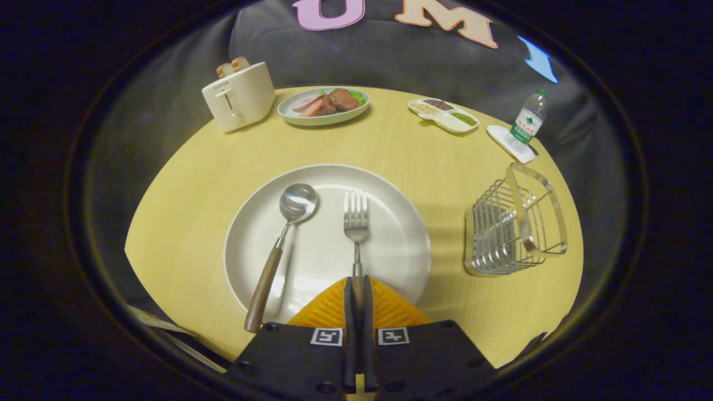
Question: Along the optical axis, what's the offset from the spoon at x=267, y=280 to the surface at x=293, y=273?
Answer: 3.7 centimetres.

Question: Give me the range from the camera to the white plate at x=401, y=268.
Answer: 17.5 centimetres.

Question: How far into the scene is the fork at x=356, y=222, counting from the camera?
Answer: 19.5 centimetres.

Question: What's the depth to the surface at x=237, y=261?
Answer: 15.9 centimetres.

Question: distance camera the surface at x=395, y=245
Answer: 19.0 centimetres.

Question: Does the surface at x=386, y=127 lie farther from the camera than the surface at x=411, y=161?
Answer: Yep.

